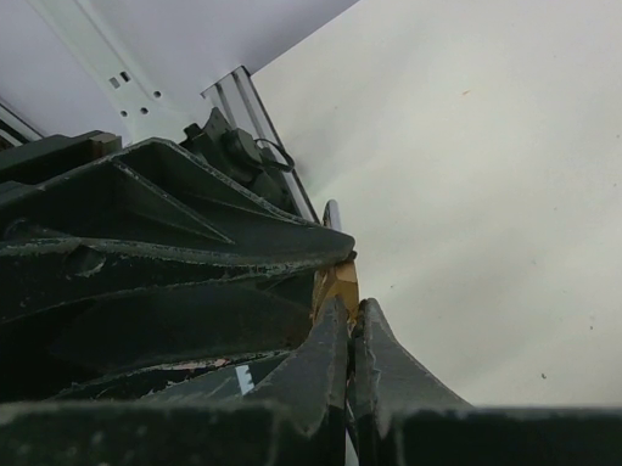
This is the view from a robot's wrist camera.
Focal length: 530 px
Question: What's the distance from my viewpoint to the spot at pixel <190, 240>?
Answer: approximately 6.4 inches

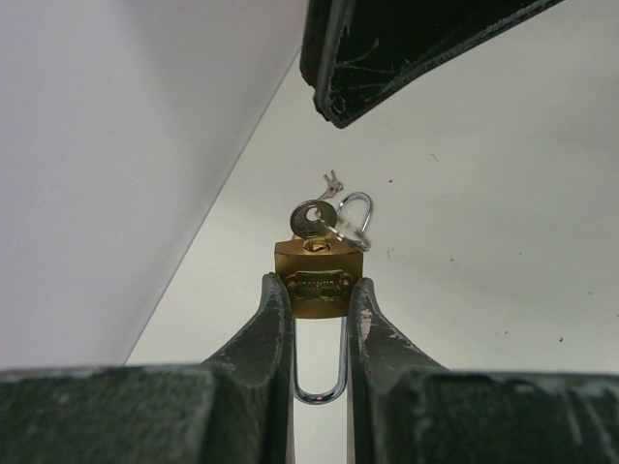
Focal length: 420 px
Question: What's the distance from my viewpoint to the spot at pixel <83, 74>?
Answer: approximately 24.7 inches

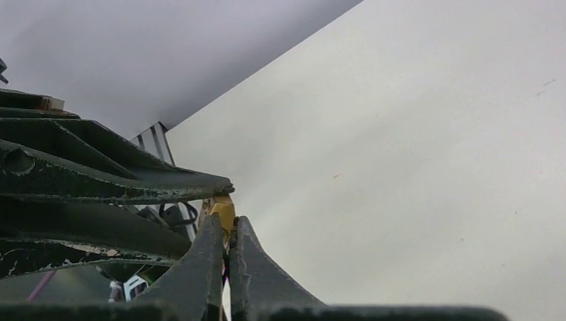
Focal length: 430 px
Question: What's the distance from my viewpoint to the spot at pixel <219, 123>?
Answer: approximately 28.1 inches

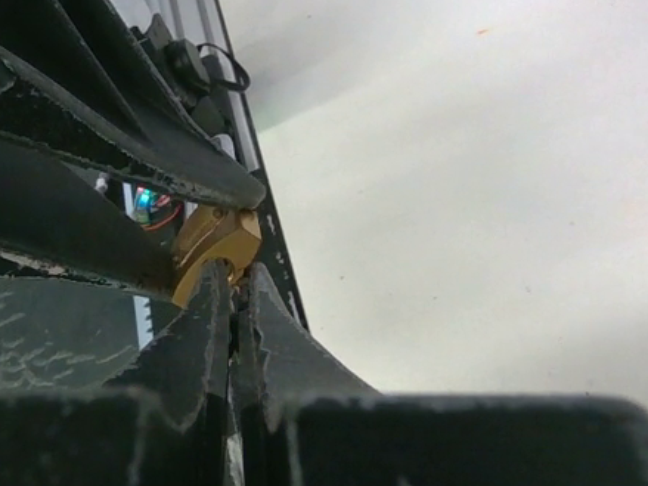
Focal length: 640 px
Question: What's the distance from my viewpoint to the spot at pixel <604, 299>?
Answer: approximately 16.1 inches

